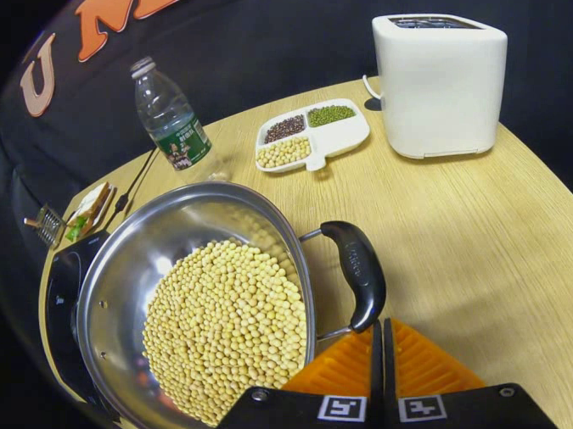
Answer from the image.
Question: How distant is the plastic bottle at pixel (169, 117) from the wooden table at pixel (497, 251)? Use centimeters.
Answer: 36.5 cm

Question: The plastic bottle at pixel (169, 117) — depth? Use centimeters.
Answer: 28.0 cm

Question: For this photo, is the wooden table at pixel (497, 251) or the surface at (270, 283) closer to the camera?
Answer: the wooden table at pixel (497, 251)

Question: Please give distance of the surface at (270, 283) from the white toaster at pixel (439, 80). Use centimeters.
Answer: 24.4 cm

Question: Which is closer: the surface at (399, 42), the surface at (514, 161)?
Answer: the surface at (399, 42)

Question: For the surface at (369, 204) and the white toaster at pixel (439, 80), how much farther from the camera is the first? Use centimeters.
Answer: 7.3 cm

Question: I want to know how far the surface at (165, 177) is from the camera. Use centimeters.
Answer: 47.8 cm

